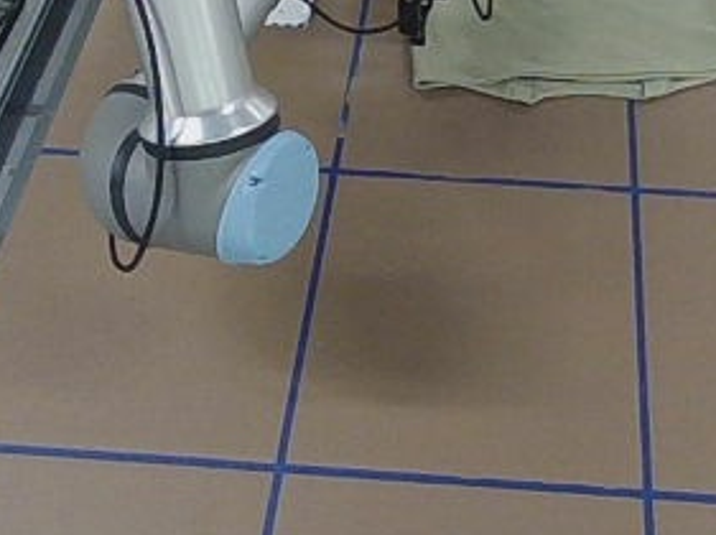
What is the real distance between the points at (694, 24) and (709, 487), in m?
0.703
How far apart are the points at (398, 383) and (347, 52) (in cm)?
53.0
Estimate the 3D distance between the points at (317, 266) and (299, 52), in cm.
37.2
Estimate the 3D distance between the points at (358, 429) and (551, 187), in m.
0.408
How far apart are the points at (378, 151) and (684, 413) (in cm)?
52.0
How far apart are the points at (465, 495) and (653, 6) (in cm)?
79.7
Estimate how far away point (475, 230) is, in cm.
120.1
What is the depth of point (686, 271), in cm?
116.8
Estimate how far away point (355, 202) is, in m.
1.225
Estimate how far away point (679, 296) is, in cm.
114.9
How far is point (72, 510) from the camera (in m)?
0.998
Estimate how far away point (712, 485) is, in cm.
101.4
